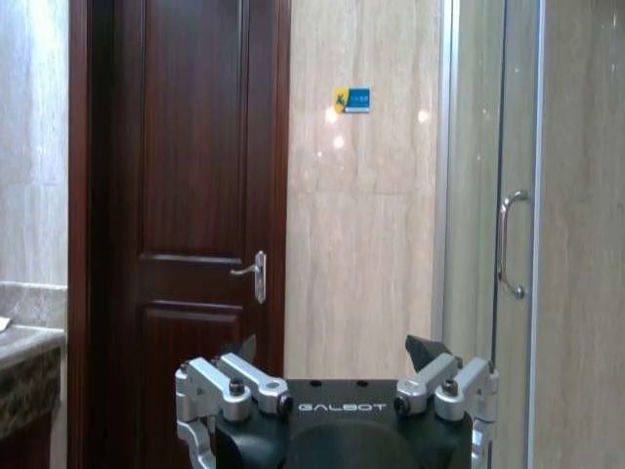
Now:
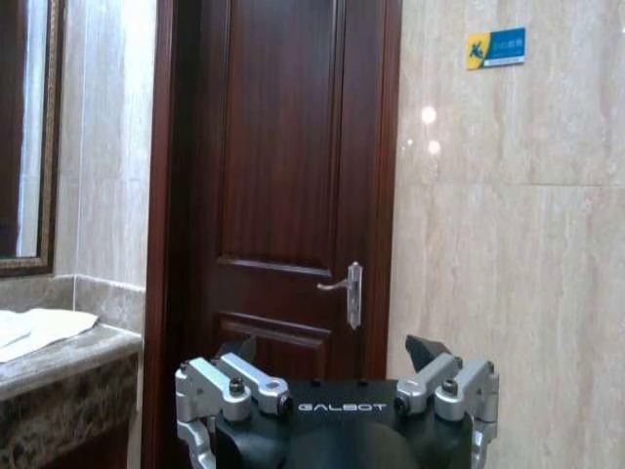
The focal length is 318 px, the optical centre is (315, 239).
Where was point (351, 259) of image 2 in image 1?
[257, 249]
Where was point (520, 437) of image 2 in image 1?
[371, 361]
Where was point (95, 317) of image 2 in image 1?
[7, 319]
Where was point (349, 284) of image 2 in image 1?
[256, 269]
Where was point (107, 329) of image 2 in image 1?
[23, 329]
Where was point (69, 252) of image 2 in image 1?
out of view
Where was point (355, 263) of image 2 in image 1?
[261, 251]
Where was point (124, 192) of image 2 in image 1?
[37, 197]
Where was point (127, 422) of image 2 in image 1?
[50, 413]
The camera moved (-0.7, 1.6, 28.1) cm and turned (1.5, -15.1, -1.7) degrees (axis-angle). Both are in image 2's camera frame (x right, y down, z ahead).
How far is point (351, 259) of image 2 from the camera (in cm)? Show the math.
Same point in image 1: (257, 249)
Lens distortion: small
Without the rotation = (257, 249) rotated by (-1.5, 15.1, 1.7) degrees = (341, 257)
Disparity in x = 341 - 351 = -10 px
Pixels from centre = 341 - 315 = 26 px
Depth = (focal length * move right - pixels from centre * move ahead) / disparity = (318 * (-0.7) - 26 * 28.1) / (-10) = (-222.6 - 730.6) / (-10) = -953.2 / (-10) = 95.3 cm
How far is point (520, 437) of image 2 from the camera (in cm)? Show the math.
Same point in image 1: (371, 361)
Lens distortion: small, but non-square pixels can throw off triangulation
Estimated depth: about 71.3 cm
